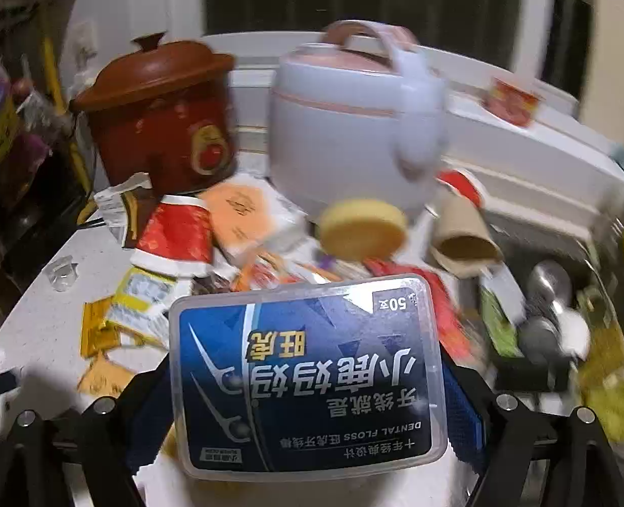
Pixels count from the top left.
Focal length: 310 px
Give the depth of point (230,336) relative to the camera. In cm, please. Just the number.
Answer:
8.6
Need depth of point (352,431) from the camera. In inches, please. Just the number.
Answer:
2.9
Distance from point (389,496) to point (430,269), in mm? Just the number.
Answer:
241
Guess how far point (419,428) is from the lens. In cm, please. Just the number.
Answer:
7.3
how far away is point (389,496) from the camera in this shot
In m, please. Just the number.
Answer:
0.170
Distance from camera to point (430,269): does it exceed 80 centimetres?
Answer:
no
